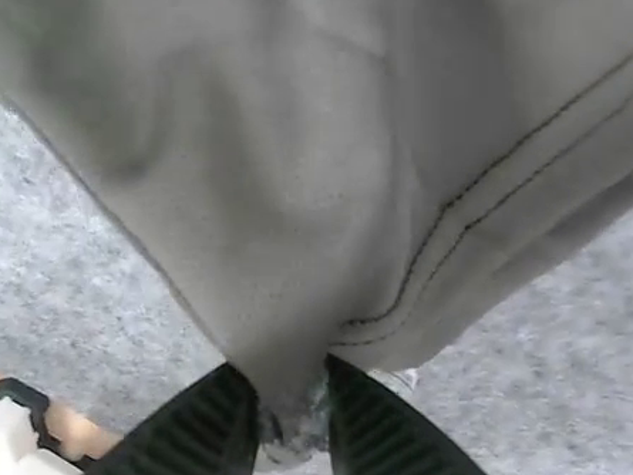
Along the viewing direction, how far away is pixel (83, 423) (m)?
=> 0.251 m
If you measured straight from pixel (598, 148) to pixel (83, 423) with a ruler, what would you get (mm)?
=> 210 mm
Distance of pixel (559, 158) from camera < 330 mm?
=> yes
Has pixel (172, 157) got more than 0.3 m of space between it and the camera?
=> no
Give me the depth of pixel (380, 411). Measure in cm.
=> 10.9 cm
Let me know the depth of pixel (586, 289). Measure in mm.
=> 175 mm
